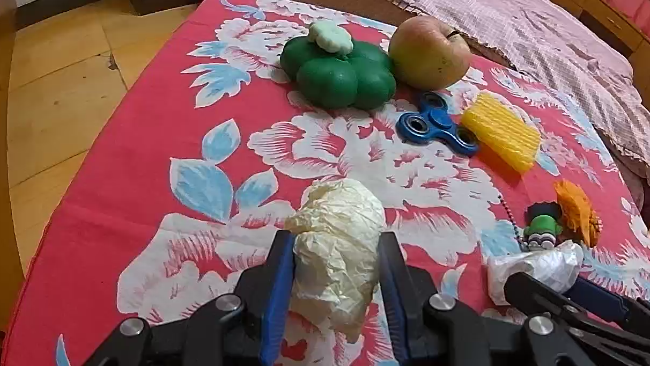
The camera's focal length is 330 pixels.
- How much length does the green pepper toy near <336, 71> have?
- 9.1 cm
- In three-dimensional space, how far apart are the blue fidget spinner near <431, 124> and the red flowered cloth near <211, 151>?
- 16.5 cm
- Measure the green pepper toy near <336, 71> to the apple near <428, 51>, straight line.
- 8.1 cm
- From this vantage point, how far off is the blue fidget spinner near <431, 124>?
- 25.4 cm
